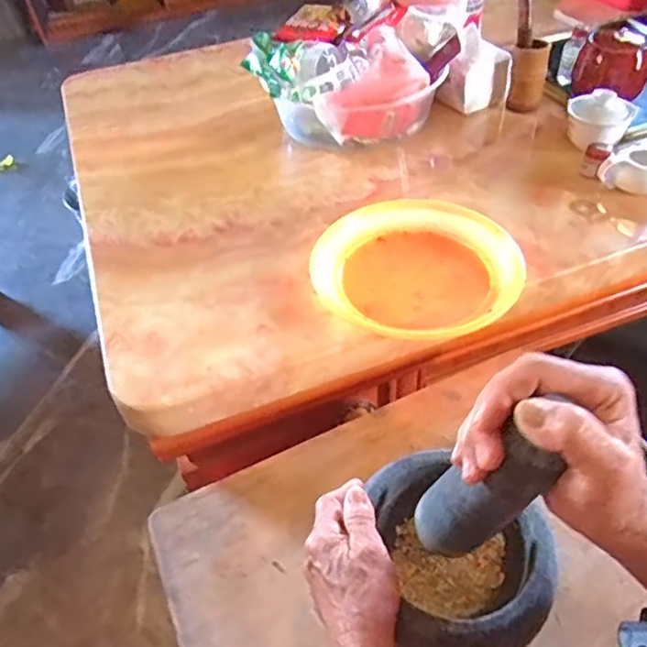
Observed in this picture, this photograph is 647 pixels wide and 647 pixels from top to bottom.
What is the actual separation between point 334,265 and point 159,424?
0.845 ft

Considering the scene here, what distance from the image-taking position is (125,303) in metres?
0.66

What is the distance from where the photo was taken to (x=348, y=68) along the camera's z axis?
773 millimetres

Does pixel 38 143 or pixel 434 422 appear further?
pixel 38 143

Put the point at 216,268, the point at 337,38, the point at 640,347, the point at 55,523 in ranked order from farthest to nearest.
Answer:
the point at 640,347
the point at 55,523
the point at 337,38
the point at 216,268

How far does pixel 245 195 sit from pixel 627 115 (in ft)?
1.72

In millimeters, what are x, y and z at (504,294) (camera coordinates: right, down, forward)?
(190, -30, 609)

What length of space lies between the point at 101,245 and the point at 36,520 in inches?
23.07

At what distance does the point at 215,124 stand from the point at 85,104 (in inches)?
11.06

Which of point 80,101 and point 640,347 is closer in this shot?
point 80,101

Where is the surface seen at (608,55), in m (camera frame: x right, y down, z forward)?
(0.426, -0.400, 0.866)

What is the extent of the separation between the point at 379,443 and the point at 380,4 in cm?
68.0

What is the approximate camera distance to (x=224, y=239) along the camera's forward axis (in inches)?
28.95

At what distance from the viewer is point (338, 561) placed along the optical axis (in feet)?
1.22

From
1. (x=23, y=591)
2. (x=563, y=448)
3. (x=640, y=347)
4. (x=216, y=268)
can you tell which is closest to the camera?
(x=563, y=448)

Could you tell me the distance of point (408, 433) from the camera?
0.58 meters

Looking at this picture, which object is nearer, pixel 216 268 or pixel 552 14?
pixel 216 268

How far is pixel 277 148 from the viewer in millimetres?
879

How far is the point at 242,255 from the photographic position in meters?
0.71

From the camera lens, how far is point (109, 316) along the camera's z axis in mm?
645

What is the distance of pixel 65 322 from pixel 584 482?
133.6 cm

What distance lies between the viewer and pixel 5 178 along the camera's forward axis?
1.91m

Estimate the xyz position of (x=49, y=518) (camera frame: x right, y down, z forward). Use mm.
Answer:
(-489, 347, 1034)
